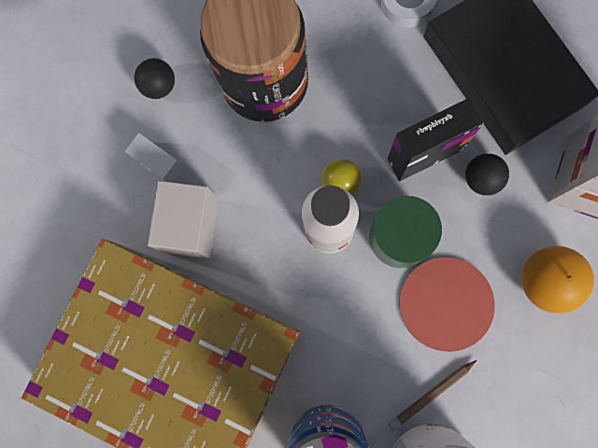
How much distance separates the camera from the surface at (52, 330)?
644 mm.
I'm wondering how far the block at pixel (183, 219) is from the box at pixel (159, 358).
124 mm.
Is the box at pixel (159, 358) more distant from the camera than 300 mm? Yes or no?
Yes.
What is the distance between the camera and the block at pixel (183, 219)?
588 mm.
